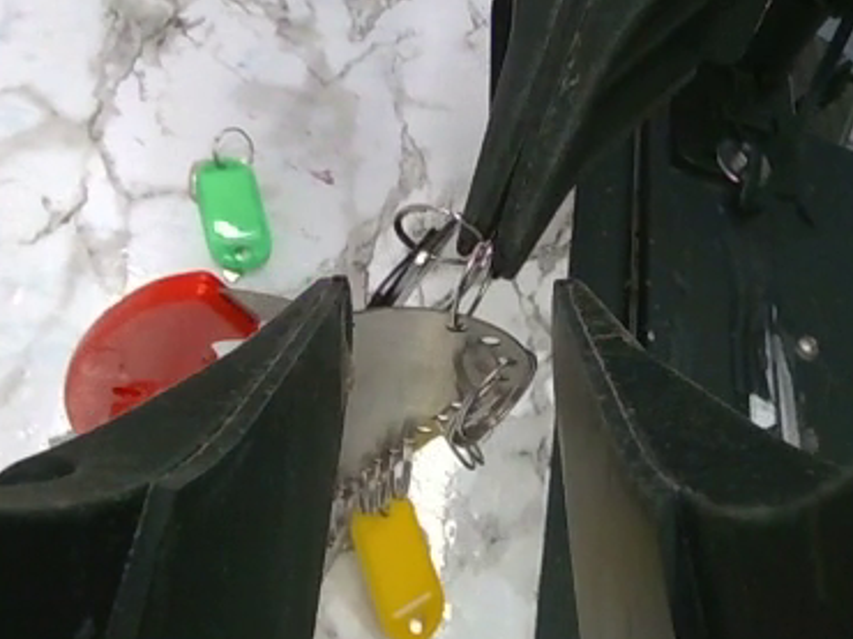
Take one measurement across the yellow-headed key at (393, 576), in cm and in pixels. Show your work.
Actual span ≈ 2.0 cm
Endpoints: (368, 584), (432, 564)
Apparent span = √((432 − 368)² + (584 − 564)²) = 67 px
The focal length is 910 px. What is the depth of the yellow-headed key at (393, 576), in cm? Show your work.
Distance from the camera = focal length × actual span ÷ apparent span = 910 × 2.0 ÷ 67 = 27.2 cm
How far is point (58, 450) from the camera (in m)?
0.080
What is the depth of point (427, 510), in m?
0.303
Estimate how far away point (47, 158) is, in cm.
33.0
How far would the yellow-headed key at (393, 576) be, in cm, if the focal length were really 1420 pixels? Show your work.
Distance from the camera = focal length × actual span ÷ apparent span = 1420 × 2.0 ÷ 67 = 42.4 cm
